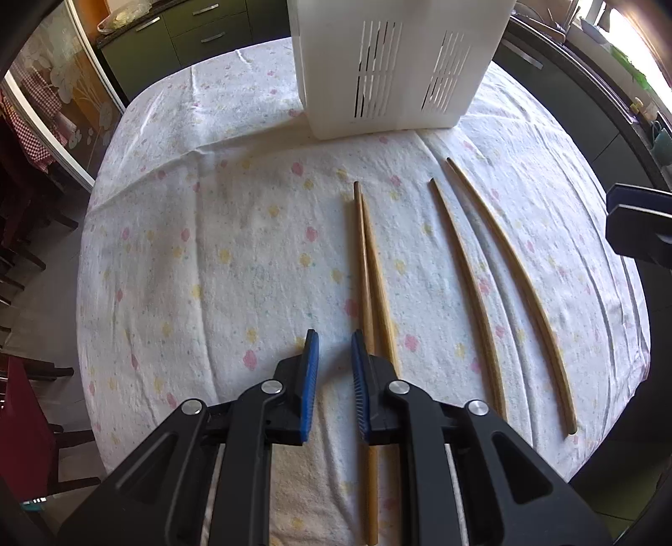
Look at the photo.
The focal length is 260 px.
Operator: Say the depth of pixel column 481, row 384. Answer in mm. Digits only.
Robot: 125
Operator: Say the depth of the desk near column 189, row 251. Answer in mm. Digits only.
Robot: 149
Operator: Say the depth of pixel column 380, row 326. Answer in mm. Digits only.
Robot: 135
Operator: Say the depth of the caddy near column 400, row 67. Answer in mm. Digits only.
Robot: 121
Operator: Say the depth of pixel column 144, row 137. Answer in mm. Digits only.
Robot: 190
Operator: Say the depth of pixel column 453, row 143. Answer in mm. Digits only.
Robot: 181
